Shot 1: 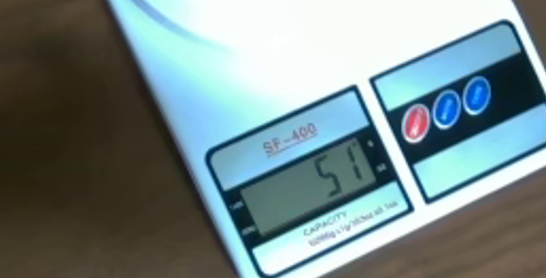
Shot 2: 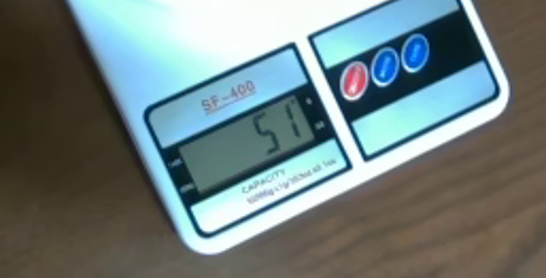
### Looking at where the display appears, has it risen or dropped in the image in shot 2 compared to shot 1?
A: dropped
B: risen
B

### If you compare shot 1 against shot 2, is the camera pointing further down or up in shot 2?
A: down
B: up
A

